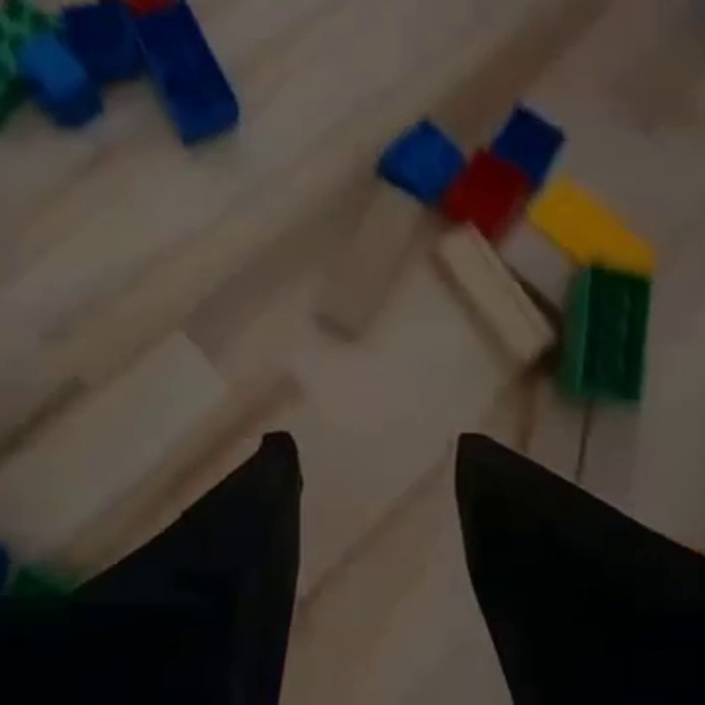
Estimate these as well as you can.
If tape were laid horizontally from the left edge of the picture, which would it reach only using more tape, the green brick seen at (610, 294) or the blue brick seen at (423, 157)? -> The green brick
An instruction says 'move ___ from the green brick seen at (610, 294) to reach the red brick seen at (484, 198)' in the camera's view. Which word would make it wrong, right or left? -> Right
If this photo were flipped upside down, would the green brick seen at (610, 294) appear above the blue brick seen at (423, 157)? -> Yes
